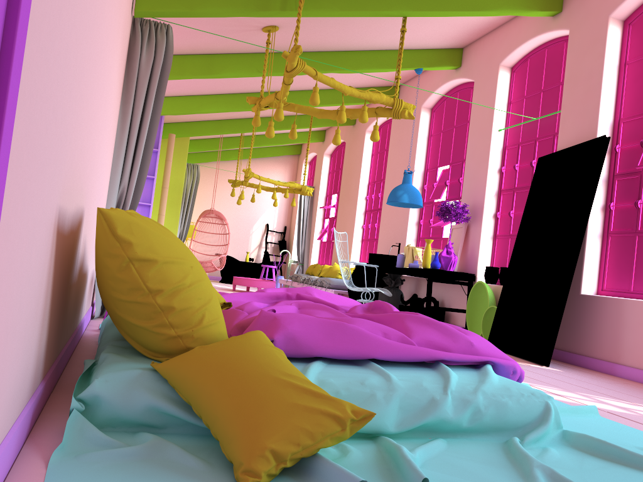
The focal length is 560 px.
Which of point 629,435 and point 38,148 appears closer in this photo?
point 38,148

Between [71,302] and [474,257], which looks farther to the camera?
[474,257]

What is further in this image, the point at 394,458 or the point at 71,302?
the point at 71,302

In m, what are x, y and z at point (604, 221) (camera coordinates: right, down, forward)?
(2.85, -0.26, 5.60)

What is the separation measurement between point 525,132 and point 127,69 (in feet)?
15.5

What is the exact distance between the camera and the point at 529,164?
6.78m

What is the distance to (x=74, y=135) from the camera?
204 centimetres

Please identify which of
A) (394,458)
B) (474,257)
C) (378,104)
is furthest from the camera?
(378,104)

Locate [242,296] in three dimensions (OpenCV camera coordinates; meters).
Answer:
(-0.47, 0.30, 3.35)

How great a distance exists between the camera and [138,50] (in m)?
5.08

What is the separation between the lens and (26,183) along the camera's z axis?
1279mm

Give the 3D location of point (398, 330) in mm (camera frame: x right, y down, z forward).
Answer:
(396, 427, 2865)

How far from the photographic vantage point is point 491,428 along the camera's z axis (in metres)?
2.37

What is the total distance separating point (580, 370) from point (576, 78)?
3063 mm

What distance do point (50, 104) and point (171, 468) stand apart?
1.07m

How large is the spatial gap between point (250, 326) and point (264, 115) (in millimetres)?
9358

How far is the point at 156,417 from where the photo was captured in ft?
6.31

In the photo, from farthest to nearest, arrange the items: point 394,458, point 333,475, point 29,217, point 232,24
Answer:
1. point 232,24
2. point 394,458
3. point 333,475
4. point 29,217

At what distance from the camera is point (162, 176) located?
11.7 m

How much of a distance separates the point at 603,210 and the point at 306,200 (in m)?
9.12

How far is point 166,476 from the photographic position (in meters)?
1.58

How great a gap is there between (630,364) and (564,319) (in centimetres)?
87

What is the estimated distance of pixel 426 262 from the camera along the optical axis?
23.8ft
